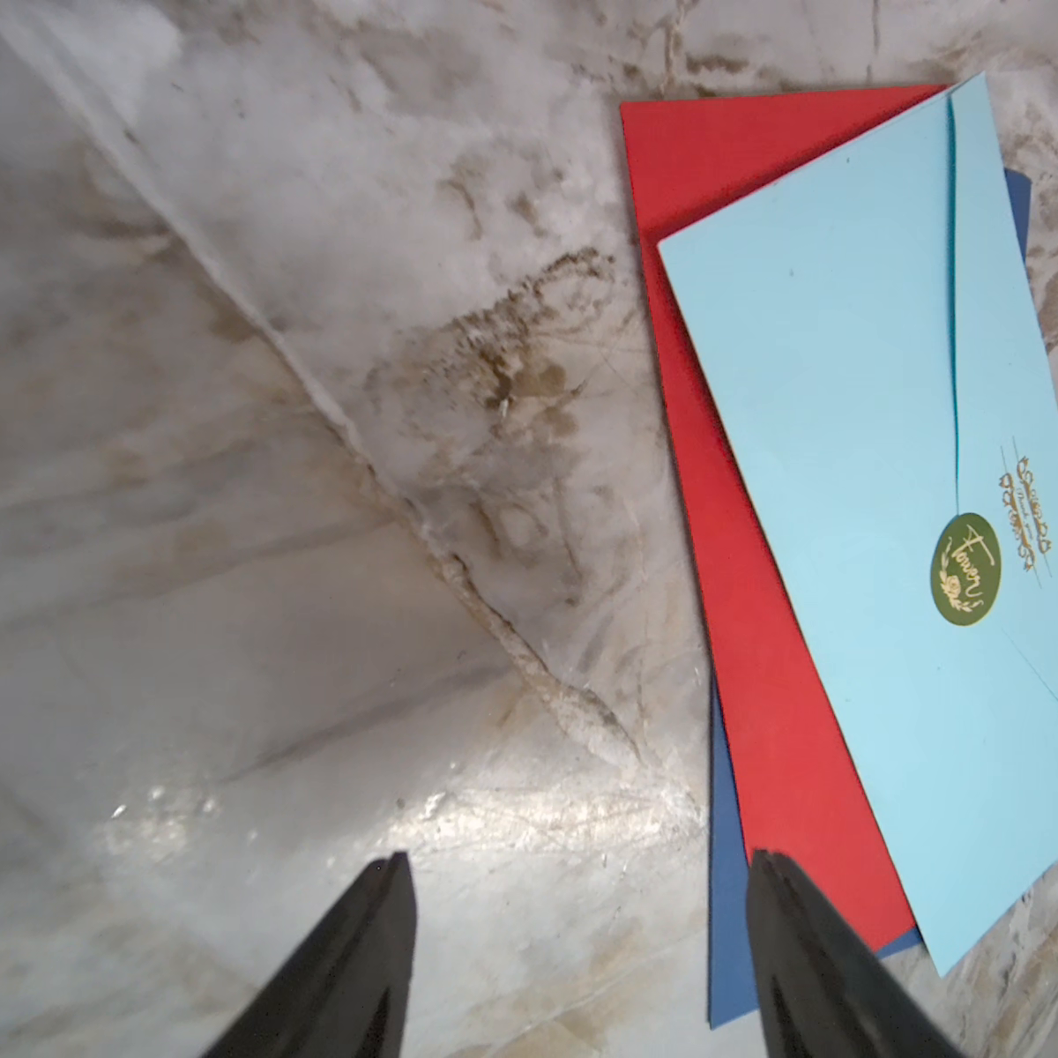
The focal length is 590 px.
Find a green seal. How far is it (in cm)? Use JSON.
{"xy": [965, 570], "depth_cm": 18.2}
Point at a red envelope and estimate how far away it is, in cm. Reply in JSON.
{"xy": [707, 148], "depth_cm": 13.8}
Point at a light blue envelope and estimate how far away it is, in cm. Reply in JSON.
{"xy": [853, 299], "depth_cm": 15.8}
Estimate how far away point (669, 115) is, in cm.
13.4
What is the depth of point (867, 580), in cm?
16.6
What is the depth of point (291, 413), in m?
0.113
